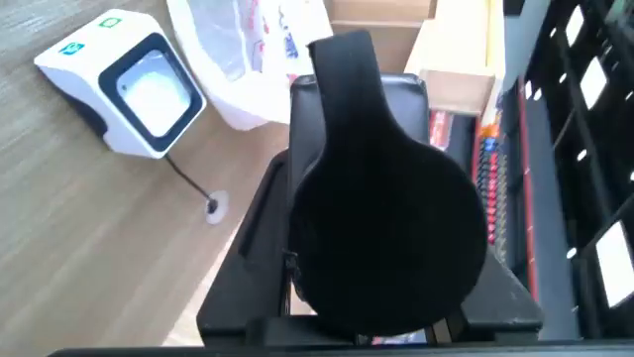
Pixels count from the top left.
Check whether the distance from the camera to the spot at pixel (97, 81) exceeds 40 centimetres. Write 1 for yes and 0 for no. 0
